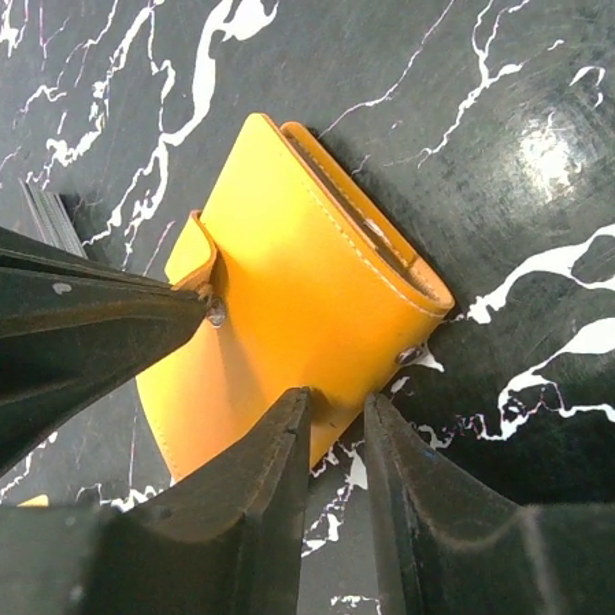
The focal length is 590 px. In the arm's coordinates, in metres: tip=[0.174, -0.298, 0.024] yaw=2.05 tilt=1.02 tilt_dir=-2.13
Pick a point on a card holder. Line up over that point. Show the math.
Card holder: pixel (319, 288)
Spot straight below the gripper: (334, 404)
Error right in the image ≈ 0.000 m
Error up in the image ≈ 0.029 m
Image right, in the arm's axes = (cos(yaw), sin(yaw)) = (cos(2.05), sin(2.05)) = (-0.461, 0.887)
Image up, in the arm's axes = (-sin(yaw), cos(yaw)) = (-0.887, -0.461)
Move = error right × image right + error up × image up = 0.000 × (-0.461, 0.887) + 0.029 × (-0.887, -0.461) = (-0.026, -0.013) m
Target = tip + move = (0.174, -0.298) + (-0.026, -0.013) = (0.148, -0.311) m
Length of the move = √((-0.026)² + (-0.013)²) = 0.029 m
Lined up before moving (within 0.02 m)? 0.029 ≥ 0.02, so no
